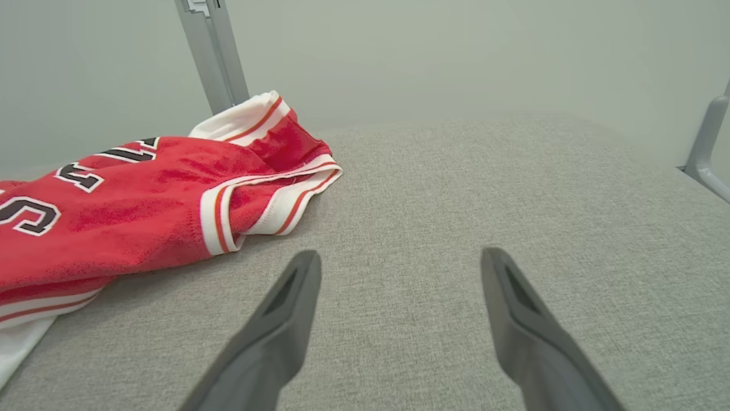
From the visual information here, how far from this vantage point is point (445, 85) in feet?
2.385

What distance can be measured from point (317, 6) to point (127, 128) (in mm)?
381

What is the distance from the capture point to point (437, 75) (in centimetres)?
71.8

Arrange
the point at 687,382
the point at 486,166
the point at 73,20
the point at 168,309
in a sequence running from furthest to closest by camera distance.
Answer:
the point at 73,20 → the point at 486,166 → the point at 168,309 → the point at 687,382

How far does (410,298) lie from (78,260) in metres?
0.187

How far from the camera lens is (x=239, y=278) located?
0.838 ft

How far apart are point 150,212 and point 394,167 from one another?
0.647 feet

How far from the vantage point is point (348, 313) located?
0.744 ft

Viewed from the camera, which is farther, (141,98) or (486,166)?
(141,98)

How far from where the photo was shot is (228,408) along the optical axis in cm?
6.7

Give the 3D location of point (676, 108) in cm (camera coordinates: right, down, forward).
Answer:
(64.9, -20.4, 80.7)

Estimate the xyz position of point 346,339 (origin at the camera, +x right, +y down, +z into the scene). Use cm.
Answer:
(-1.0, 7.2, 21.3)

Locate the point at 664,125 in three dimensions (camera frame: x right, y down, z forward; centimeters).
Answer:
(63.8, -17.2, 82.7)

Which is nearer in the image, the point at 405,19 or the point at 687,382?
the point at 687,382

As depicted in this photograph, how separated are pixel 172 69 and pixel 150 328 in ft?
1.824

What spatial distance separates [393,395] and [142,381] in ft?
0.415

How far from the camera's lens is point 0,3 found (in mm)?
592

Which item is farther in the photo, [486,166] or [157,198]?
[486,166]

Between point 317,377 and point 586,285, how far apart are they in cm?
16.4

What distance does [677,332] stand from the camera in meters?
0.201

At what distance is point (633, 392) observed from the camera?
0.177 meters

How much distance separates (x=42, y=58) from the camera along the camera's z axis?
0.636 meters

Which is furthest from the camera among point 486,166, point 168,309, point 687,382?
point 486,166
